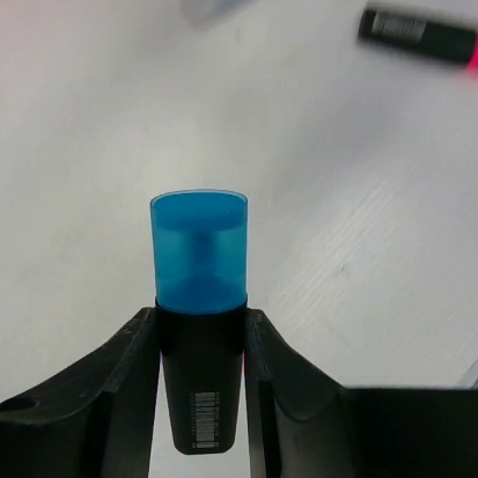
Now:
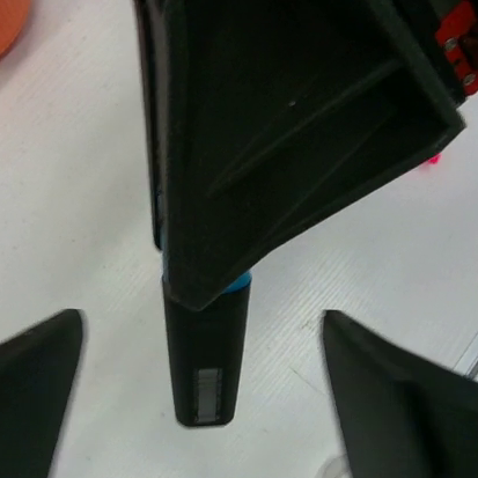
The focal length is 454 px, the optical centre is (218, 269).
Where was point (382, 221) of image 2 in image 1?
[438, 149]
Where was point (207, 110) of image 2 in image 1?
moved
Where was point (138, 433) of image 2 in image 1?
hidden
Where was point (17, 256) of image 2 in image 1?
[3, 188]
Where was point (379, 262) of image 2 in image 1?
[430, 198]
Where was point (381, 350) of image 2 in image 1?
on the gripper
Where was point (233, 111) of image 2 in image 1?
moved
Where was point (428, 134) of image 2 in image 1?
moved
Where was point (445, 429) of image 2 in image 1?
on the gripper
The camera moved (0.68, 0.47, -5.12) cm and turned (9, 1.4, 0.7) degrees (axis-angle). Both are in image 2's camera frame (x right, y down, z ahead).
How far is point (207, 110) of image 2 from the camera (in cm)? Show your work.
Match in image 1: it moved, so can't triangulate
Depth by eye ≈ 9.1 cm
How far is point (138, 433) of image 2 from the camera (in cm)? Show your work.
Match in image 1: hidden, so can't triangulate
Depth by eye ≈ 33.2 cm
